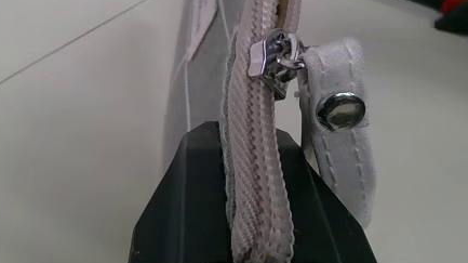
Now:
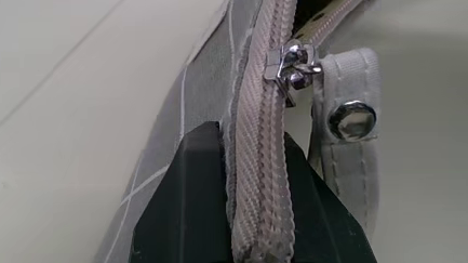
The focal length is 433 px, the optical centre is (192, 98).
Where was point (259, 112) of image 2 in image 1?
moved
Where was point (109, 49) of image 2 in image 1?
out of view
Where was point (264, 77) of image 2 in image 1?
moved
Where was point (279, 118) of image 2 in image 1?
on the gripper
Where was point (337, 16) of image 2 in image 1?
moved
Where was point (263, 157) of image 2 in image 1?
on the gripper
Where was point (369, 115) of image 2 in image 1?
on the gripper
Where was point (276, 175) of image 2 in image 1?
on the gripper
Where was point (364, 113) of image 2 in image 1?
on the gripper
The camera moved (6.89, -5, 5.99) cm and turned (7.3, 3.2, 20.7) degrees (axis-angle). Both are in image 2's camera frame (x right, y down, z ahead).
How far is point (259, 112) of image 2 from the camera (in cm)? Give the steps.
In image 1: it moved, so can't triangulate
Depth ~ 7.2 cm
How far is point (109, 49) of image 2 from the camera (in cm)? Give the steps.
In image 1: out of view, so can't triangulate
Depth ~ 29.8 cm
